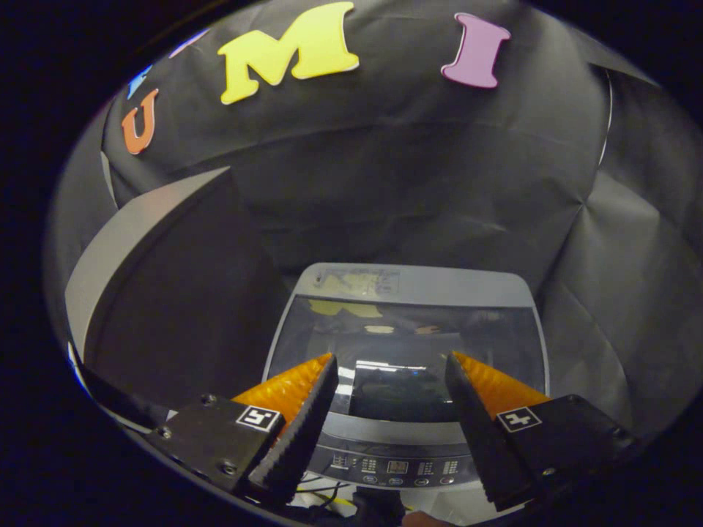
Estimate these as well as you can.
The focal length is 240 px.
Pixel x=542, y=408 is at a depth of 5.0 centimetres.
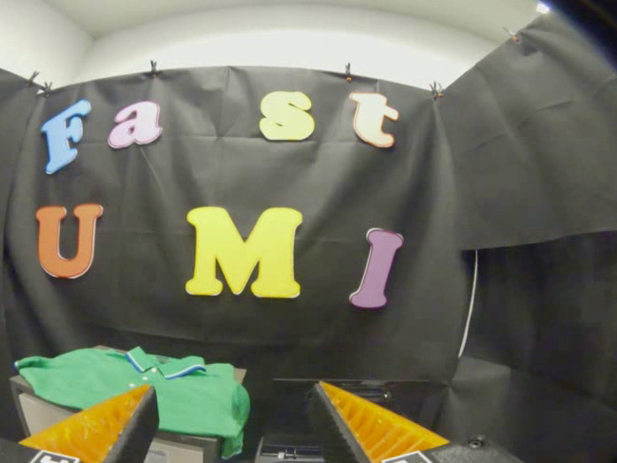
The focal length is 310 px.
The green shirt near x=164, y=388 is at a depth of 39.6 centimetres.
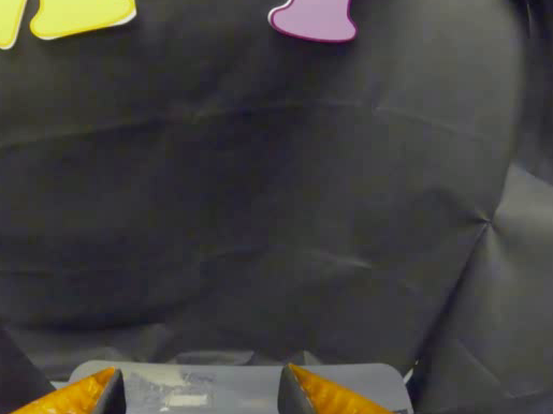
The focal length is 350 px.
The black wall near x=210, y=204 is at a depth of 50.3 centimetres.
